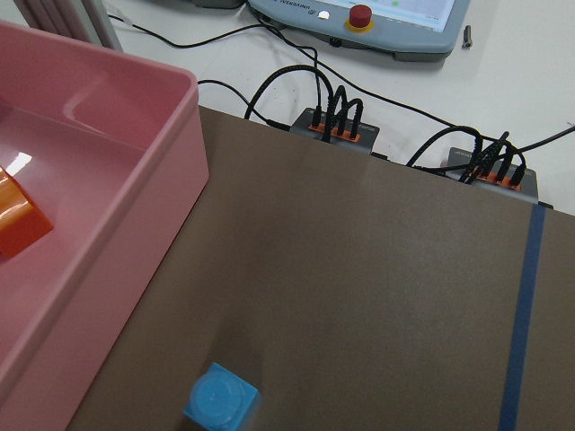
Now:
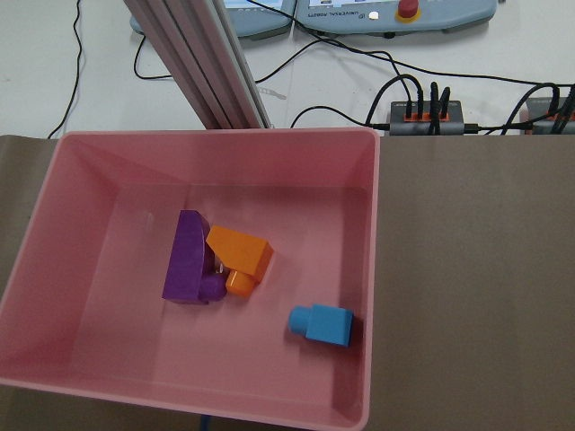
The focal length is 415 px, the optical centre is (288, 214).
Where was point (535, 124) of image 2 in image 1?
[447, 174]
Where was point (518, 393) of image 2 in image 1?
out of view
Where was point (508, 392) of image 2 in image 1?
out of view
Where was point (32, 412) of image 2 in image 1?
out of view
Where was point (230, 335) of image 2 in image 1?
out of view
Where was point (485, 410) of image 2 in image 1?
out of view
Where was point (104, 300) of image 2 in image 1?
out of view
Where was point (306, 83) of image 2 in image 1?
[230, 63]
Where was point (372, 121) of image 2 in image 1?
[277, 120]
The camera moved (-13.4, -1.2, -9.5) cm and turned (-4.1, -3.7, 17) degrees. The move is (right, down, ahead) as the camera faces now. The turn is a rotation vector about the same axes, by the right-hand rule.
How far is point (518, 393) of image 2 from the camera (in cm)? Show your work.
Match in image 1: out of view, so can't triangulate
Depth by eye ≈ 35.2 cm
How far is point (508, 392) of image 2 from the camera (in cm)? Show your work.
Match in image 1: out of view, so can't triangulate
Depth by eye ≈ 35.4 cm
